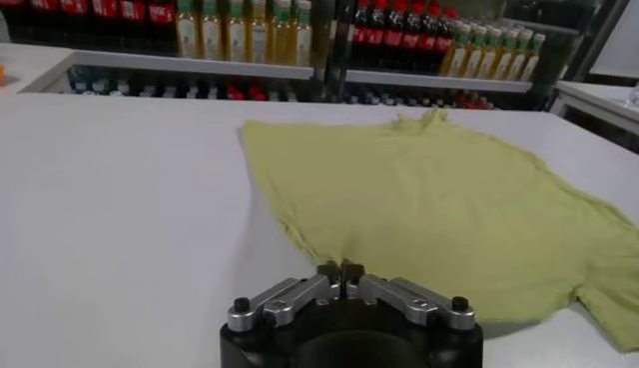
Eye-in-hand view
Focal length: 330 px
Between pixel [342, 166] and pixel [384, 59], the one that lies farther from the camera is pixel [384, 59].
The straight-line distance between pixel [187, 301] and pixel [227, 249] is 65 millimetres.
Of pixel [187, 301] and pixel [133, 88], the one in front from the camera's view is pixel [187, 301].
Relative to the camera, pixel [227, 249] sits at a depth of 324 millimetres.
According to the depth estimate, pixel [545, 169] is 584 millimetres from the camera.
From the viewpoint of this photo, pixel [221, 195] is 391 millimetres away.
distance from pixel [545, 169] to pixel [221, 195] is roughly 558 millimetres
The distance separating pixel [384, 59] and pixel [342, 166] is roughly 869 millimetres.
